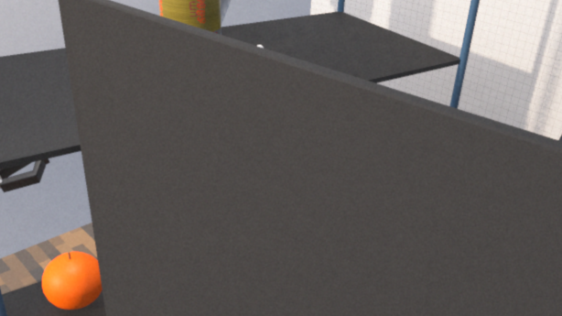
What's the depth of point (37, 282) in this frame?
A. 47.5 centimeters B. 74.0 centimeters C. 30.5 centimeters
B.
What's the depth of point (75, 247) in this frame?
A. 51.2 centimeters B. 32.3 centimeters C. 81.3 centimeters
C.
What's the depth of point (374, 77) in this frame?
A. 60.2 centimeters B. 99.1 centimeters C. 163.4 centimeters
A.
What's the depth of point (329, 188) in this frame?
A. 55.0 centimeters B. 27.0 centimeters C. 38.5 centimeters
B.
